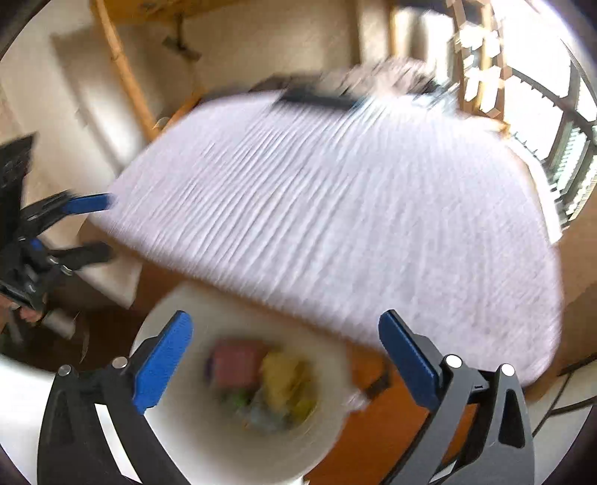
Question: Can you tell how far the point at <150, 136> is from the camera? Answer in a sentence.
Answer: Along the camera's viewing axis, the point at <150, 136> is 0.886 m out.

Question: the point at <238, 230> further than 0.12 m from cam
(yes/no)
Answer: yes

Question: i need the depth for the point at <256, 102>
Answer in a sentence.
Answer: Judging by eye, the point at <256, 102> is 0.355 m from the camera.

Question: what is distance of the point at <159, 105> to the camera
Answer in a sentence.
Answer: The point at <159, 105> appears at a camera distance of 1.693 m.

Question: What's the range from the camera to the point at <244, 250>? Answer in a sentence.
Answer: Looking through the camera, the point at <244, 250> is about 0.161 m away.

